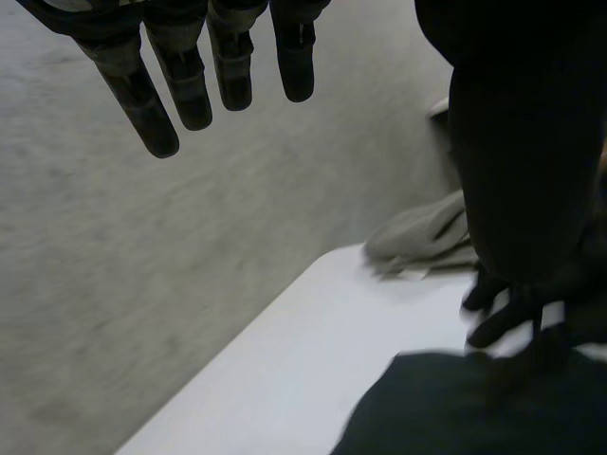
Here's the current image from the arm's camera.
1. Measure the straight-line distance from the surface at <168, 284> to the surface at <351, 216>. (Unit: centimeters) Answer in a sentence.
A string stretched from the surface at <168, 284> to the surface at <351, 216> would measure 57.5 cm.
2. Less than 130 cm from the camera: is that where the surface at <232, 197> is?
yes
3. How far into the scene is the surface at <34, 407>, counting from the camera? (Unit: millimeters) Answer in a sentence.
The surface at <34, 407> lies at roughly 489 mm from the camera.
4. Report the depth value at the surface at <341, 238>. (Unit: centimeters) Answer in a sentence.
The surface at <341, 238> appears at a camera distance of 102.1 cm.
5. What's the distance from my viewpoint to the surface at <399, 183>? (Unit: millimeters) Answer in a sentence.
The z-distance from the camera to the surface at <399, 183> is 1306 mm.
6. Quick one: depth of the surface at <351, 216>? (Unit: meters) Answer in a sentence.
Looking through the camera, the surface at <351, 216> is about 1.068 m away.
